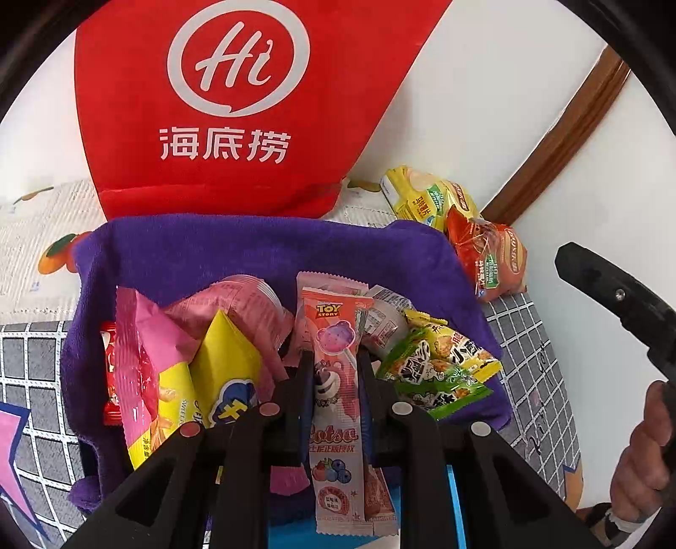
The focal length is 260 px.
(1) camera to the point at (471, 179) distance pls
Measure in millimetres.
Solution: about 424 millimetres
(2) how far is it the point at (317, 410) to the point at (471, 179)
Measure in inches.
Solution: about 20 inches
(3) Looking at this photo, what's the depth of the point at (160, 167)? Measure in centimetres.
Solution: about 14 centimetres
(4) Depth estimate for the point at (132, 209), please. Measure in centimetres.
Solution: about 16 centimetres
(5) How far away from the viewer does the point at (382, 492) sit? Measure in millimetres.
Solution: about 80 millimetres
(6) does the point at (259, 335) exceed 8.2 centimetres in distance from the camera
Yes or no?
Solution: yes
